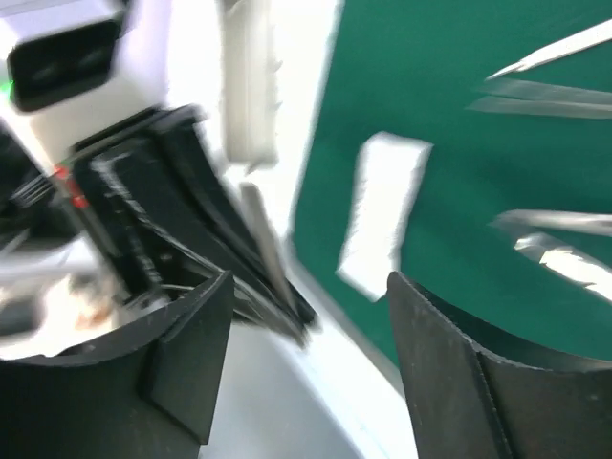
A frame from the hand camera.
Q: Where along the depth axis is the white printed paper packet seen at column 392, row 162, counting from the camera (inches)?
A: approx. 11.9 inches
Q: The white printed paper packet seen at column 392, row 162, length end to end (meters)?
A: approx. 0.140 meters
